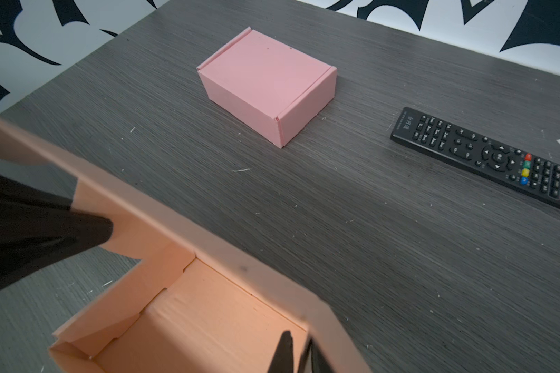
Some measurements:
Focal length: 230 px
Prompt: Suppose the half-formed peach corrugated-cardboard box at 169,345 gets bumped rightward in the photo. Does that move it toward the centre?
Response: yes

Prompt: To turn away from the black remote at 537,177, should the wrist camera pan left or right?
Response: left

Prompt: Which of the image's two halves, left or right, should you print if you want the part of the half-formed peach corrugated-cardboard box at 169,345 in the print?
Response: left

